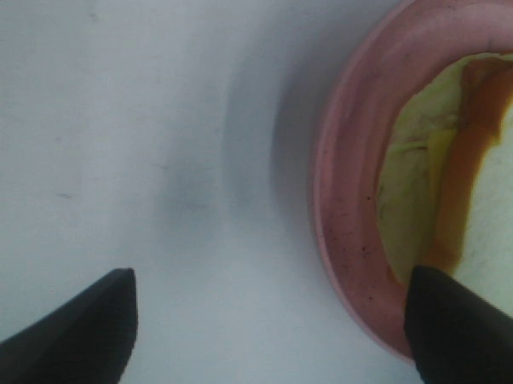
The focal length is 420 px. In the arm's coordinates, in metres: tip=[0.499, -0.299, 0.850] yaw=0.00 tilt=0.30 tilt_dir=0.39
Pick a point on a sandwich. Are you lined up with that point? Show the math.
Sandwich: pixel (503, 196)
Where the gripper would land: (214, 204)
Error right in the image ≈ 0.120 m
Error up in the image ≈ 0.010 m
Image right, in the arm's axes = (cos(yaw), sin(yaw)) = (cos(0.00), sin(0.00)) = (1.000, 0.000)
Image up, in the arm's axes = (-sin(yaw), cos(yaw)) = (0.000, 1.000)
Move = error right * image right + error up * image up = 0.120 * (1.000, 0.000) + 0.010 * (0.000, 1.000) = (0.120, 0.010) m
Goal = tip + move = (0.499, -0.299) + (0.120, 0.010) = (0.619, -0.289) m
Length of the move = sqrt(0.120^2 + 0.010^2) = 0.120 m
Lined up (within 0.02 m)? 0.120 >= 0.02, so no
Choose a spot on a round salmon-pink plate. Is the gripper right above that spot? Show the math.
Round salmon-pink plate: pixel (341, 196)
Where the gripper would land: (214, 204)
Error right in the image ≈ 0.063 m
Error up in the image ≈ 0.002 m
Image right, in the arm's axes = (cos(yaw), sin(yaw)) = (cos(0.00), sin(0.00)) = (1.000, 0.000)
Image up, in the arm's axes = (-sin(yaw), cos(yaw)) = (0.000, 1.000)
Move = error right * image right + error up * image up = 0.063 * (1.000, 0.000) + 0.002 * (0.000, 1.000) = (0.063, 0.002) m
Goal = tip + move = (0.499, -0.299) + (0.063, 0.002) = (0.562, -0.297) m
Length of the move = sqrt(0.063^2 + 0.002^2) = 0.063 m
Lined up (within 0.02 m)? 0.063 >= 0.02, so no
